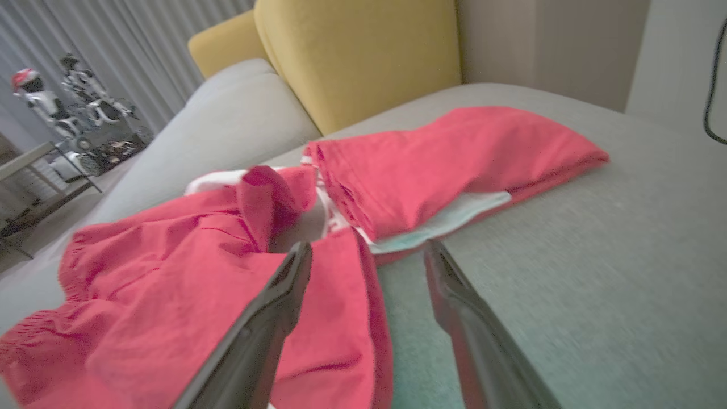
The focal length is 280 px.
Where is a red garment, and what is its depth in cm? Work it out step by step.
Pixel: (397, 174)
Edges: (328, 194), (584, 137)
Size in the image = √((584 - 328)² + (194 - 137)²) = 262 px
Actual size ≈ 20.9 cm
Depth = focal length · actual size / size in the image = 280 · 20.9 / 262 = 22.3 cm
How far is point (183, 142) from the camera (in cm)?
73.4
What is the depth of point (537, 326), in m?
0.152
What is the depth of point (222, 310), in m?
0.179
